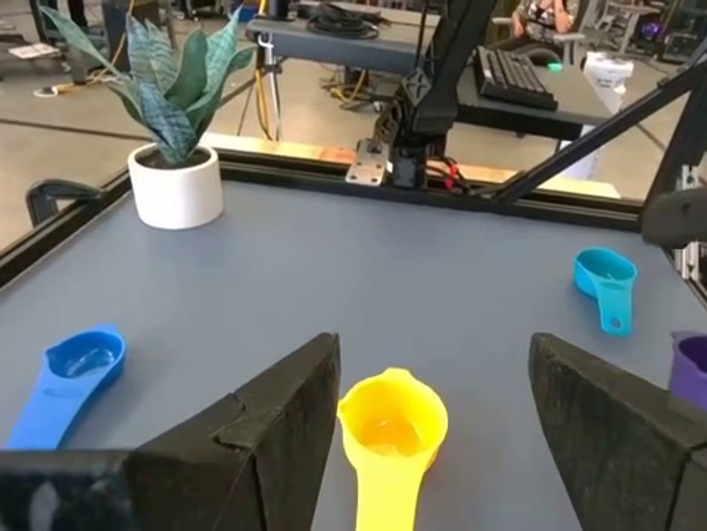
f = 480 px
The point at [308, 40] appears at a camera distance of 101 cm.
The point at [227, 165] has a depth from the camera of 73 cm.
For the point at [177, 226] versus the point at [223, 188], closer to the camera is the point at [177, 226].
Measured from the camera, the farther of the point at [133, 356] and the point at [317, 278] is the point at [317, 278].
Relative to the camera, the point at [258, 437] sits at a depth of 6 cm.
